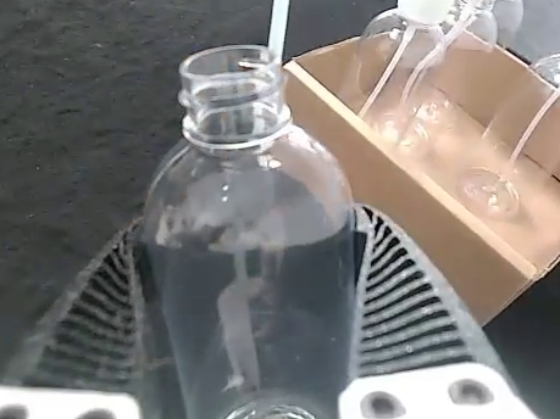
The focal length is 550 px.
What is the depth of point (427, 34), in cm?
26.0
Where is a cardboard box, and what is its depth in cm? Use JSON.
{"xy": [488, 257], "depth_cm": 22.9}
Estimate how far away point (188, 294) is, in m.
0.11
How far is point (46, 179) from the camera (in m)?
0.26
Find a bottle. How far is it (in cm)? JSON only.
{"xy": [247, 217], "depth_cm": 10.2}
